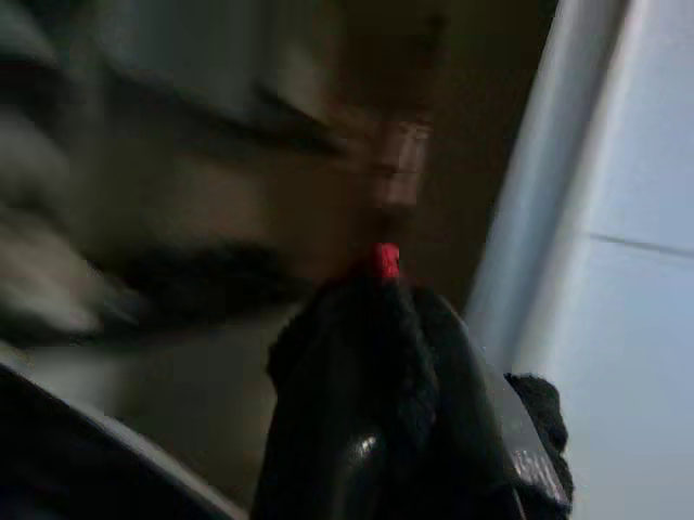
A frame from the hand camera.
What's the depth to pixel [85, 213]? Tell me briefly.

The camera sees pixel [85, 213] at a depth of 79.6cm.

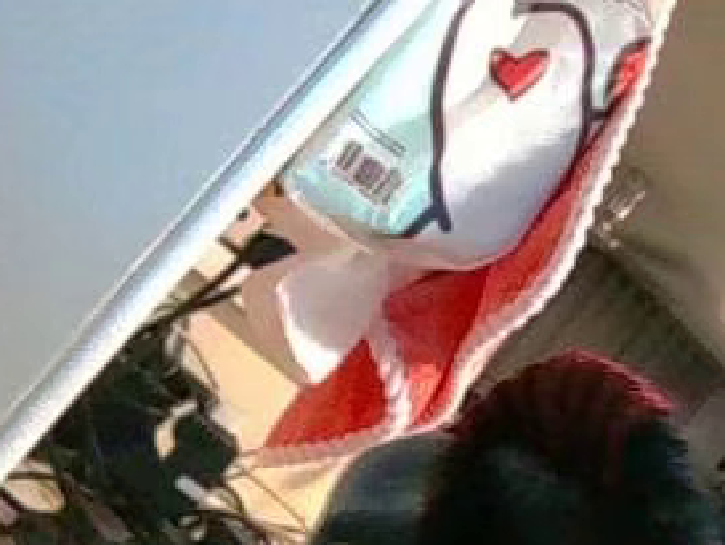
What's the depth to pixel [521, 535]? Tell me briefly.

The camera sees pixel [521, 535] at a depth of 7.4cm.

